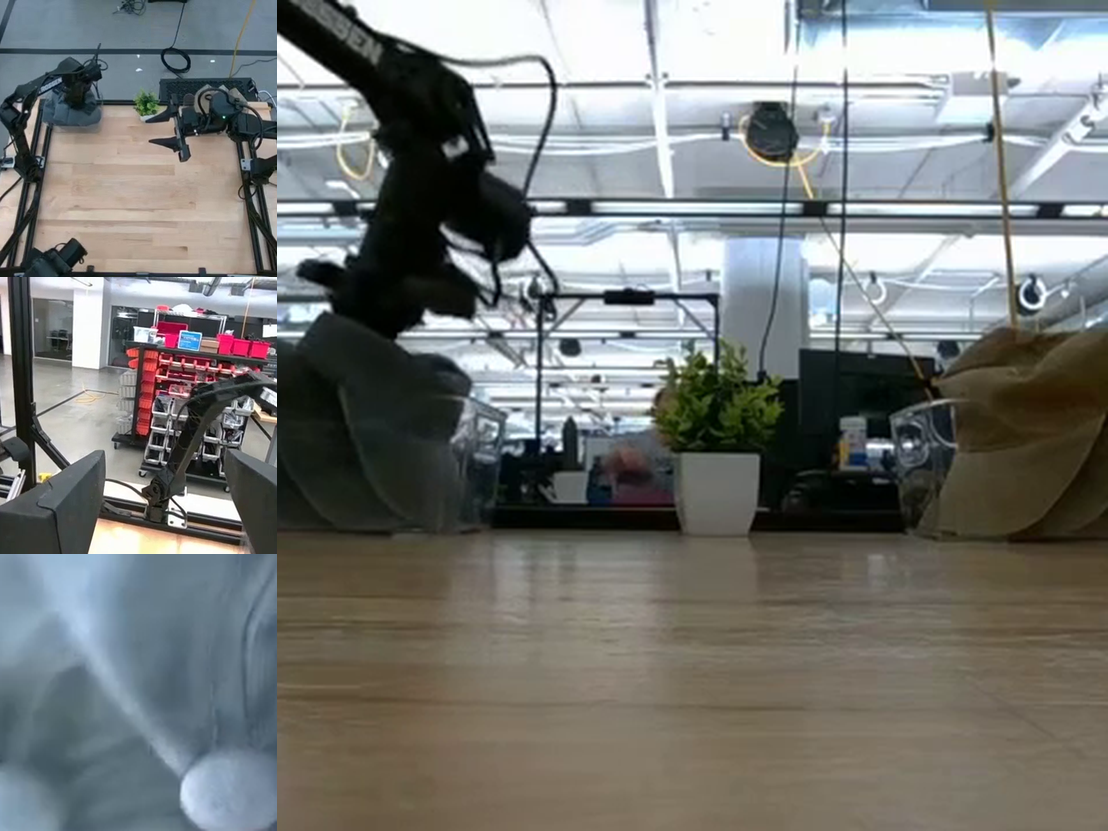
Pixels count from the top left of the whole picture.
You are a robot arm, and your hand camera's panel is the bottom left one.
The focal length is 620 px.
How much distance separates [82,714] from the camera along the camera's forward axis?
0.138m

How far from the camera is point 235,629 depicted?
0.117 m

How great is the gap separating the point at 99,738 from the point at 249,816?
0.138 feet

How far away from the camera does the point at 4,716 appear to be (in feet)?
0.472

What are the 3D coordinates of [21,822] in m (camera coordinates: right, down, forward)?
(-0.023, 0.027, 0.136)

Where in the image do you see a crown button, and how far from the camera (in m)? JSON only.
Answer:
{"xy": [240, 794], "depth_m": 0.107}

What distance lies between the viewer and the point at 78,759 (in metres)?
0.138

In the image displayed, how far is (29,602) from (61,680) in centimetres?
1.7

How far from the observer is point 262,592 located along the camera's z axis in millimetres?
114

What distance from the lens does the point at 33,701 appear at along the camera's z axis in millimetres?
142

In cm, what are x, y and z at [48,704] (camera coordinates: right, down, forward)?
(-1.8, 0.3, 14.1)

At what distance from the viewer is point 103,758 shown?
137 millimetres

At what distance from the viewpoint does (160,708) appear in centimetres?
12.5
